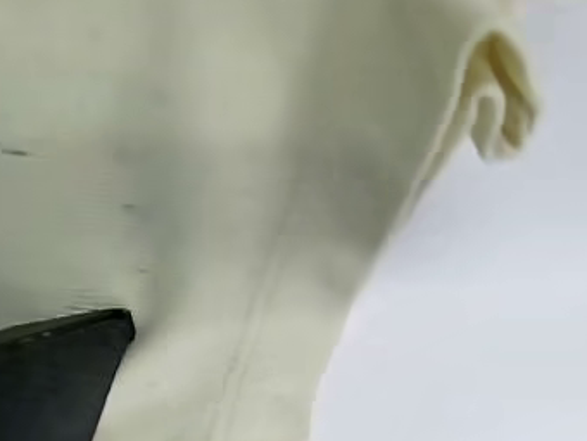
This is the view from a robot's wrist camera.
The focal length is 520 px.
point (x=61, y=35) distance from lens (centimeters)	9
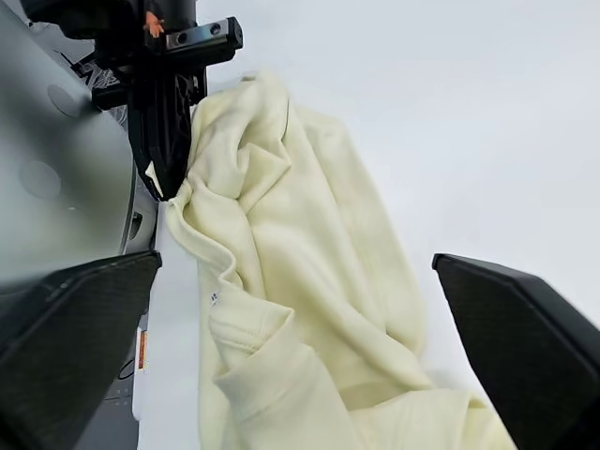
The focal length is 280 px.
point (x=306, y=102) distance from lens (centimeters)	23
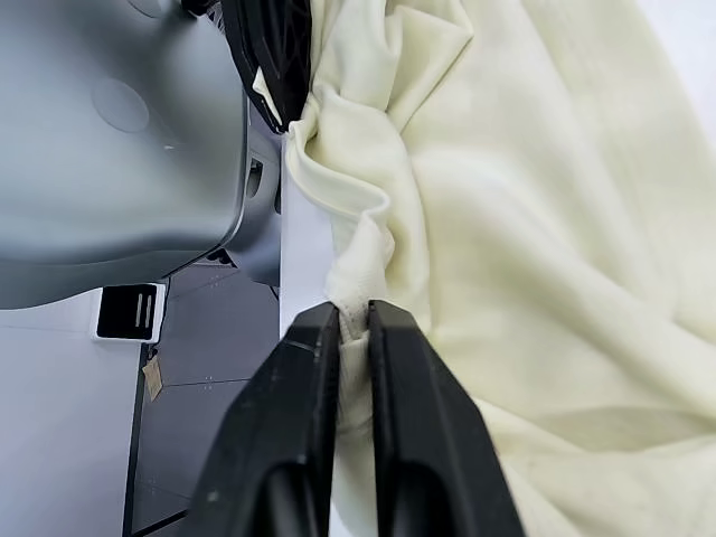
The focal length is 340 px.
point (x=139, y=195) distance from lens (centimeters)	14
